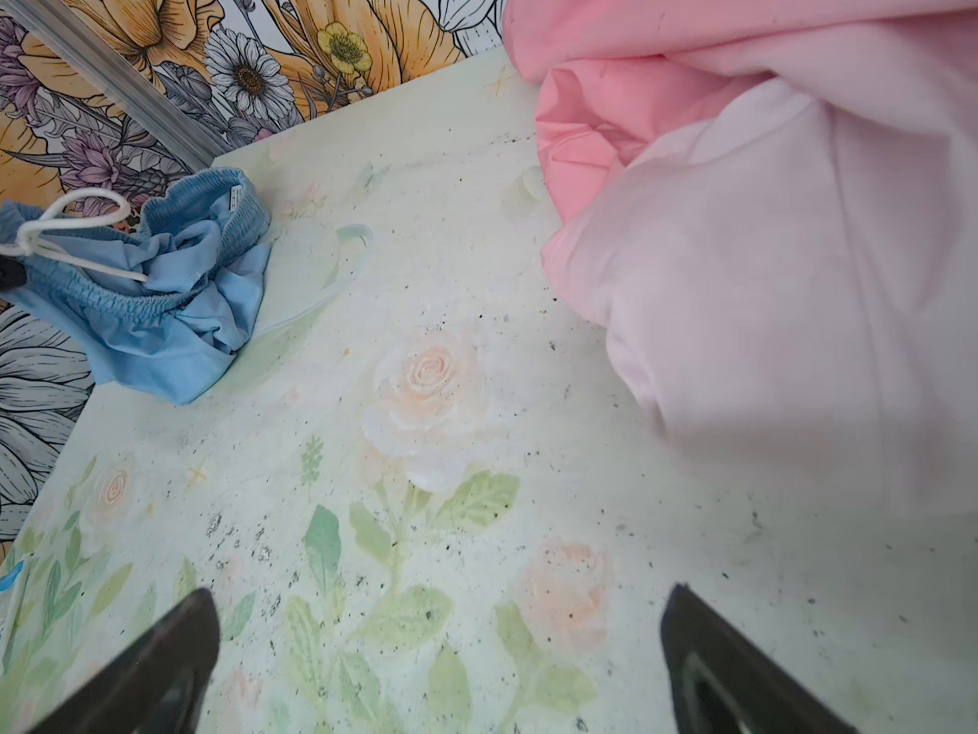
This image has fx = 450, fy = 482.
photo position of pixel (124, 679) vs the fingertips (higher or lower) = Lower.
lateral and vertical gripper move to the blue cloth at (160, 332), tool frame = Left: 27.0cm; down: 9.4cm.
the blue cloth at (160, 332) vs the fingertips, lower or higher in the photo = Higher.
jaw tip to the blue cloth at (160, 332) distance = 44.7cm.
